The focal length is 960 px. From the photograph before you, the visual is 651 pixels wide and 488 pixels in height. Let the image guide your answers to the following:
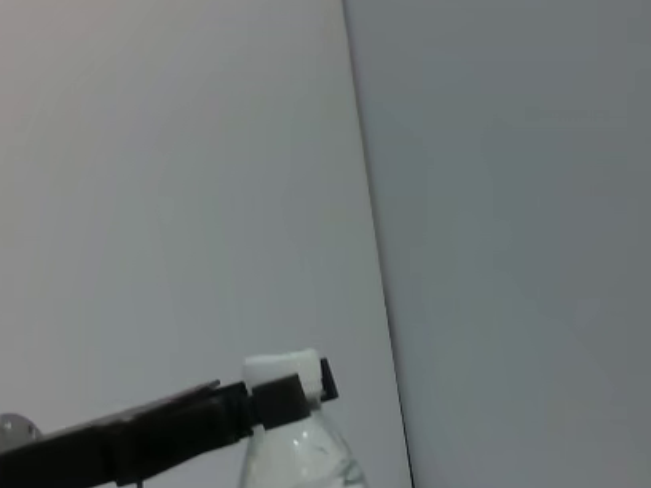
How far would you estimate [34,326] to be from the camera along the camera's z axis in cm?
81.7

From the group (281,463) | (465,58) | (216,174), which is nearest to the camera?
(281,463)

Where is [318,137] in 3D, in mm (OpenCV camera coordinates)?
(-7, -103, 939)

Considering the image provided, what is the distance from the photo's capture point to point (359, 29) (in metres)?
0.939

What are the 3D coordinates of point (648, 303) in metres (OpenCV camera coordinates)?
(0.215, 0.040, 0.643)

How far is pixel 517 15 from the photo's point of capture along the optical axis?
0.729 metres

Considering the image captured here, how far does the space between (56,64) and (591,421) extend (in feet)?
1.731

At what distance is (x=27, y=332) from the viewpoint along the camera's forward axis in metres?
0.815

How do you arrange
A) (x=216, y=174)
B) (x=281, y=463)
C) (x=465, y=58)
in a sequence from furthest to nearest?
(x=216, y=174) > (x=465, y=58) > (x=281, y=463)

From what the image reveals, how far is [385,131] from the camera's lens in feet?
3.020

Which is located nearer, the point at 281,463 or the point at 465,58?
the point at 281,463

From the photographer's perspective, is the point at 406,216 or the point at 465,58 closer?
the point at 465,58

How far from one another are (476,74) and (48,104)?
14.20 inches

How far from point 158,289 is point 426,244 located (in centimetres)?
24.6

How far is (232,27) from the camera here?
0.909 metres

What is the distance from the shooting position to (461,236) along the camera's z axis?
831 mm

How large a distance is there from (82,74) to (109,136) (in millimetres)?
57

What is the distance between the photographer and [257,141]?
912 millimetres

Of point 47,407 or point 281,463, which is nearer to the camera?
point 281,463

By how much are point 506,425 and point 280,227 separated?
280 millimetres

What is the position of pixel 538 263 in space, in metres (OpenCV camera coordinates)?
(0.163, 0.015, 0.741)

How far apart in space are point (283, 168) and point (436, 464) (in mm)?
321

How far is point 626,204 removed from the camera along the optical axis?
2.136 feet
